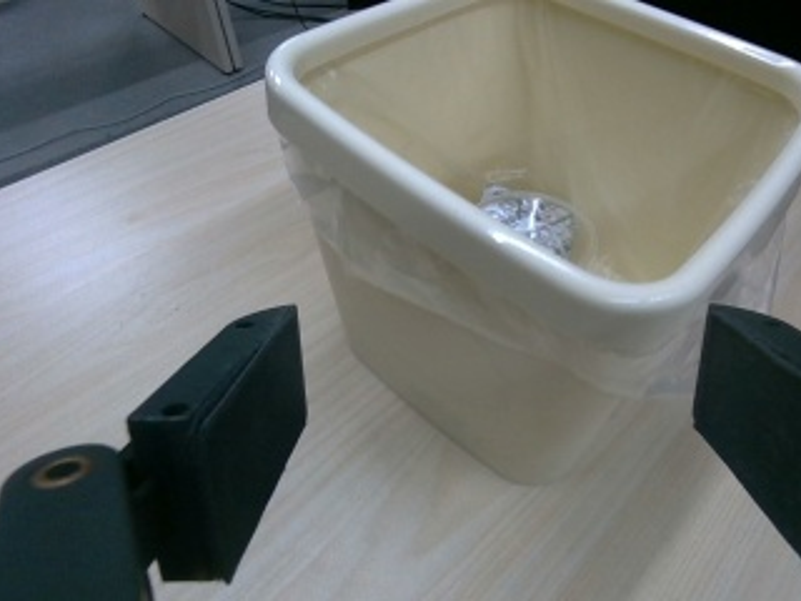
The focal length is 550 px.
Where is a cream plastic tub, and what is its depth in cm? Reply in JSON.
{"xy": [657, 121], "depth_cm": 25.1}
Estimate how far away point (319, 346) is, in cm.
29.1
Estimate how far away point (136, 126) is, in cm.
148.2
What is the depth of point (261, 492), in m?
0.08
